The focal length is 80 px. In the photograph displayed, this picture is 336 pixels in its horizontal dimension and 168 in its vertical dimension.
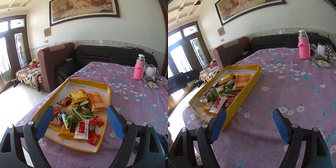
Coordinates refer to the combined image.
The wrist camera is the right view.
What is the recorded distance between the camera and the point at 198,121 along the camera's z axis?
21.6 cm

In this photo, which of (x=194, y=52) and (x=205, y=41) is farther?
(x=205, y=41)

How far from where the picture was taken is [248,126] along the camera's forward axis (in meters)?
0.18

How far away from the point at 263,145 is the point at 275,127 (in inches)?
2.03

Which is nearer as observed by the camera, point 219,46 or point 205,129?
point 205,129

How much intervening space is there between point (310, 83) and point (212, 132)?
32.2cm

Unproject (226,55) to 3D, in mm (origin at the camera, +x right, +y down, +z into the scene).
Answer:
(-471, -554, 1391)

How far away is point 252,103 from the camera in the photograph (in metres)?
0.24

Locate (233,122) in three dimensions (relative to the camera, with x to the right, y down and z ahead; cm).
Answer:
(-5.1, 10.7, 19.7)

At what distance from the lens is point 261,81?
327 mm

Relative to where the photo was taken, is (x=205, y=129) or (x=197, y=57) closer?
(x=205, y=129)

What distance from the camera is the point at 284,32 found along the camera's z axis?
52.20 inches

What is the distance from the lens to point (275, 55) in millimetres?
551

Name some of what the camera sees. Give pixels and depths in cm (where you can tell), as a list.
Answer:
- stray packets (322, 63)
- cloth-covered desk (292, 90): 24.4 cm
- bottle (304, 48): 36.4 cm

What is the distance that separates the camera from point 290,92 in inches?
9.52

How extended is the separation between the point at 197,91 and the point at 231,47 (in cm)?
186.2

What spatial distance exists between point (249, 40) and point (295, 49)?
5.156ft

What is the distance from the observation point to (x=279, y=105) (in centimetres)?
21.4
